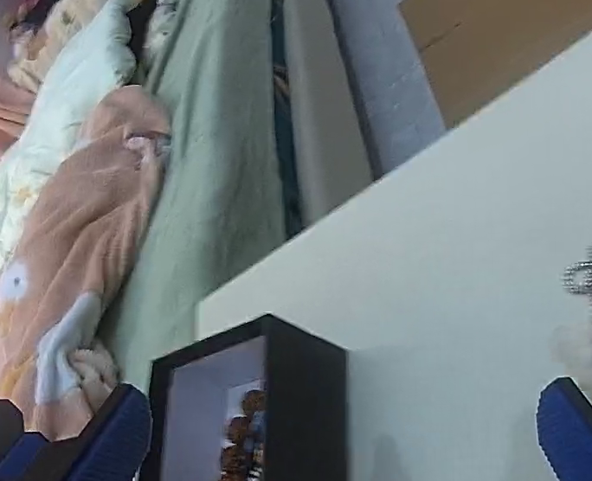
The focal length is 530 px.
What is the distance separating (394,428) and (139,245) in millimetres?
404

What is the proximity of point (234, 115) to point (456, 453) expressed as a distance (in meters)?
0.521

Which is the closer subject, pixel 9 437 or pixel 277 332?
pixel 9 437

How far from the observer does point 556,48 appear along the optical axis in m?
0.830

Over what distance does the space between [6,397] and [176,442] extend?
0.894ft

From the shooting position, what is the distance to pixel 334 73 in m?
1.041

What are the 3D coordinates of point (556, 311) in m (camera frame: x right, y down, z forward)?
(0.111, 0.031, 0.206)

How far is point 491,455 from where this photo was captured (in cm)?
19.9

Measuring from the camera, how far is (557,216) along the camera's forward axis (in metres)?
0.224

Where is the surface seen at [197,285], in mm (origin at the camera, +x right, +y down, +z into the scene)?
(-85, 39, 455)

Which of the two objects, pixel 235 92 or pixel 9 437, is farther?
pixel 235 92

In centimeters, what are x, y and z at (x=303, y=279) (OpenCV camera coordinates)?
(0.5, 2.5, 33.8)

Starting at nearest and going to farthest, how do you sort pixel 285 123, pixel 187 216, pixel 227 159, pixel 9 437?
pixel 9 437, pixel 187 216, pixel 227 159, pixel 285 123

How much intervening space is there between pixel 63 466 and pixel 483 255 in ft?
0.703

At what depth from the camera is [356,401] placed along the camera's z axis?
26.4 cm

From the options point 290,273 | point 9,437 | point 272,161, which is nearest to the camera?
point 9,437

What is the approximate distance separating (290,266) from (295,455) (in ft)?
0.499

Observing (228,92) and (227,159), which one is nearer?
(227,159)

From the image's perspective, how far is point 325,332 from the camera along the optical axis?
11.92 inches

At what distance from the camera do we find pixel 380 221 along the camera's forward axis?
1.019ft

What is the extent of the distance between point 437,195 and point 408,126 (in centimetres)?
79.8

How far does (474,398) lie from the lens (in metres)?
0.218

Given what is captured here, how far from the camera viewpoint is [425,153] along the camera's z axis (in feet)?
1.004
